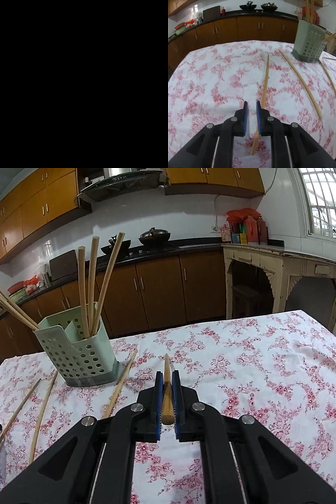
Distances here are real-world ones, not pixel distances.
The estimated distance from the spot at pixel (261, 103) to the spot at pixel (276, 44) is 11.6 inches.
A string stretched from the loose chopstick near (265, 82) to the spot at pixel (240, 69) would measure 3.1 inches.
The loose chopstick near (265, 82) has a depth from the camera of 7.0 inches.
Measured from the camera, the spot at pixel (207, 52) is 11.1 inches away.
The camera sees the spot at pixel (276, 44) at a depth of 12.5 inches.
